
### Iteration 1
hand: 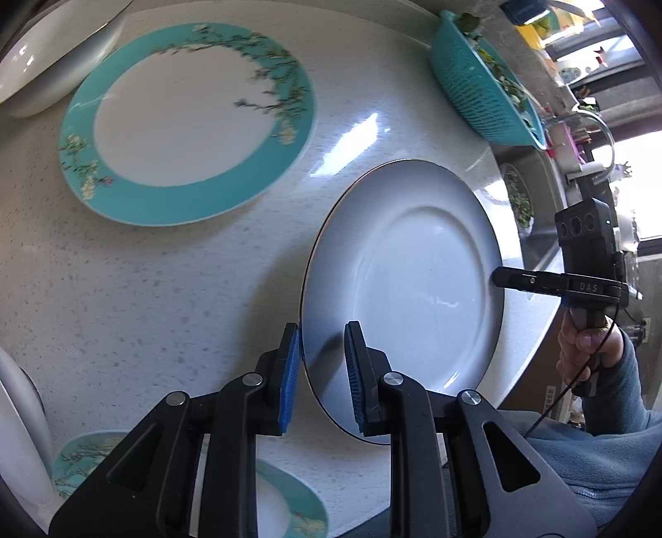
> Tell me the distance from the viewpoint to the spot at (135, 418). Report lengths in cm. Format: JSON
{"estimate_cm": 10.9}
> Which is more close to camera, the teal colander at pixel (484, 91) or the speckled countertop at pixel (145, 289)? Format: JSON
{"estimate": "speckled countertop"}
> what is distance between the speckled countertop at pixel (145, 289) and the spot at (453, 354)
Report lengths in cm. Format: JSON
{"estimate_cm": 23.4}

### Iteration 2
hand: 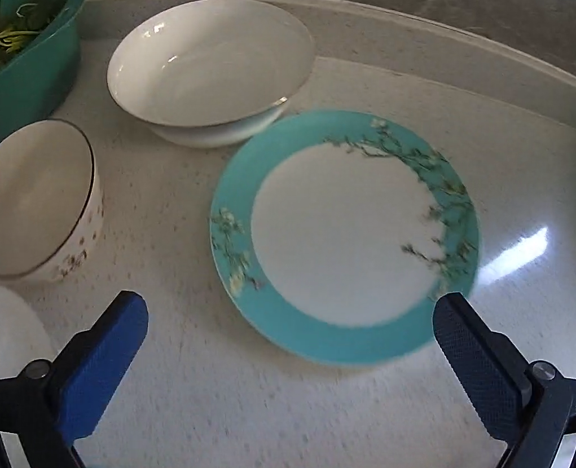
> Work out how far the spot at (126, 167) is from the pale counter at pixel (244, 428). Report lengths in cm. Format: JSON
{"estimate_cm": 21.7}
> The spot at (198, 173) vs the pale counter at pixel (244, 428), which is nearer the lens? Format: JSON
{"estimate": "pale counter at pixel (244, 428)"}
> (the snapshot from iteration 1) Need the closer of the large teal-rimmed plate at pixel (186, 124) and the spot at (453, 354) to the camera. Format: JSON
{"estimate": "large teal-rimmed plate at pixel (186, 124)"}
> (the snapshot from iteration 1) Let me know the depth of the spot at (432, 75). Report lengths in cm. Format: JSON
{"estimate_cm": 29.2}

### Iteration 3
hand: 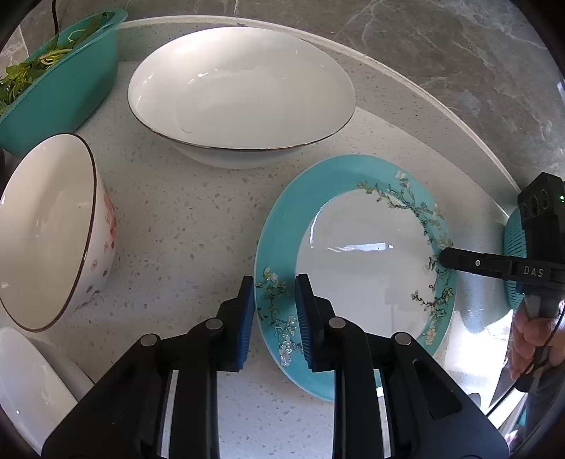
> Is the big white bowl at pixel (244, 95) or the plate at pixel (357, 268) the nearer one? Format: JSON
{"estimate": "plate"}
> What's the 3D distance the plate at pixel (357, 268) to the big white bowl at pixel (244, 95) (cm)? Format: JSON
{"estimate_cm": 17.3}

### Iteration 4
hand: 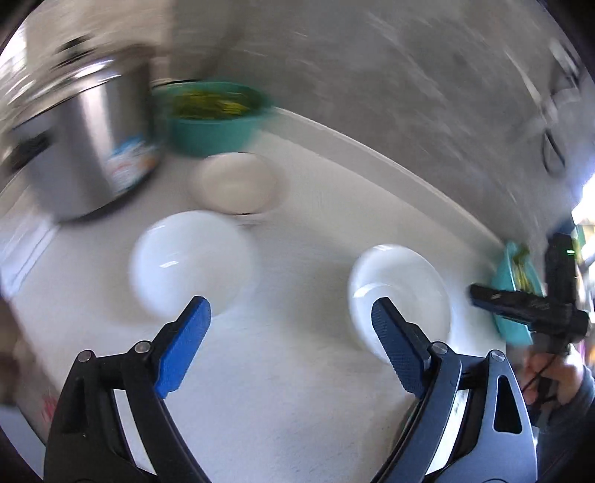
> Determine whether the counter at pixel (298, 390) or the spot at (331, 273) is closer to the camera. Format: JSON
{"estimate": "counter at pixel (298, 390)"}
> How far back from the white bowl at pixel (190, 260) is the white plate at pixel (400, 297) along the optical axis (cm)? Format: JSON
{"estimate_cm": 3.4}
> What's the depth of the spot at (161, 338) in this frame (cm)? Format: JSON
{"estimate_cm": 6.7}
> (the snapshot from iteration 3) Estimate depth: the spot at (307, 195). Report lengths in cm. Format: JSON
{"estimate_cm": 12.9}
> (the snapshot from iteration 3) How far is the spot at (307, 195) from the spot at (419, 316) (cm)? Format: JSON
{"estimate_cm": 13.6}

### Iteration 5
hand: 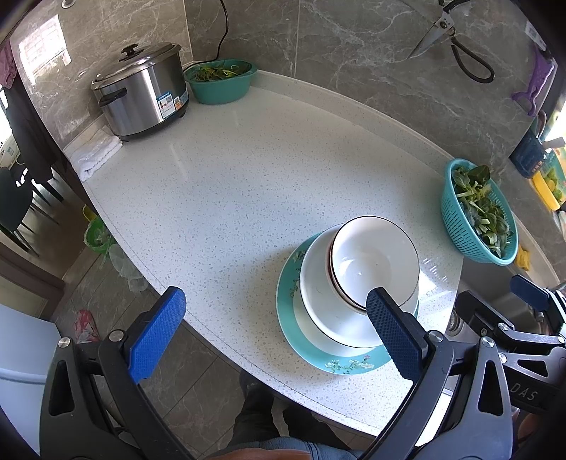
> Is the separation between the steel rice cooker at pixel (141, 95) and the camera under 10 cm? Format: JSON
{"estimate": false}
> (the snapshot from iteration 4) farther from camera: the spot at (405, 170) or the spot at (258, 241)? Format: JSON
{"estimate": "spot at (405, 170)"}
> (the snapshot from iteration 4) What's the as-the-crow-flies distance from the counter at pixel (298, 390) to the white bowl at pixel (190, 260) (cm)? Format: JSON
{"estimate_cm": 14.9}
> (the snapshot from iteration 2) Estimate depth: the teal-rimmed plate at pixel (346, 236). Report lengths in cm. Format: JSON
{"estimate_cm": 25.0}
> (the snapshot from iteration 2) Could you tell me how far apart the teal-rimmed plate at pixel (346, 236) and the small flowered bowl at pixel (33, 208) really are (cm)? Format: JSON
{"estimate_cm": 26.5}
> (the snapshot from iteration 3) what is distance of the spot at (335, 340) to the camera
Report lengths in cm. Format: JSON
{"estimate_cm": 7.0}
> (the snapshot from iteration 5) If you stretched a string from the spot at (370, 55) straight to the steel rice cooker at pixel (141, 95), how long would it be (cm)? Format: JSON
{"estimate_cm": 42.7}
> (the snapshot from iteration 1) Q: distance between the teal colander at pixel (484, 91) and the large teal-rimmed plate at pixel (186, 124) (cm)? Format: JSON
{"estimate_cm": 33.9}
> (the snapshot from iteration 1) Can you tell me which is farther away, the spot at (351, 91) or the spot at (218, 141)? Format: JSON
{"estimate": "spot at (351, 91)"}
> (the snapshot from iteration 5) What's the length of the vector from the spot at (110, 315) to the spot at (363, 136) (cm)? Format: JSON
{"estimate_cm": 130.3}
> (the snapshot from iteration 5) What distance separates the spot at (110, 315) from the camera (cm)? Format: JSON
{"estimate_cm": 82.5}
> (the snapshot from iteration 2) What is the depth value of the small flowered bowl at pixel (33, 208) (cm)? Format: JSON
{"estimate_cm": 24.3}
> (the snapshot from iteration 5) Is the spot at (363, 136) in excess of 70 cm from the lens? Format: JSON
{"estimate": false}
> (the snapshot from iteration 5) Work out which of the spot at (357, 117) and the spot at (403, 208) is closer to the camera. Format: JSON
{"estimate": "spot at (403, 208)"}
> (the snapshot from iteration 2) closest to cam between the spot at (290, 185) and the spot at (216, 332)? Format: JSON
{"estimate": "spot at (216, 332)"}
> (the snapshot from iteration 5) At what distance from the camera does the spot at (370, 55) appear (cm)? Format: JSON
{"estimate_cm": 28.6}
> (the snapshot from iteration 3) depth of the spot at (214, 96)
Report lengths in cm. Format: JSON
{"estimate_cm": 16.1}
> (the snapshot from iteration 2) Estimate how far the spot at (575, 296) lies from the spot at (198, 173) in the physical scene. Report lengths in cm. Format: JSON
{"estimate_cm": 35.4}
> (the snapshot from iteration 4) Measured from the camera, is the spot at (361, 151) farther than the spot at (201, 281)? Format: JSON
{"estimate": true}
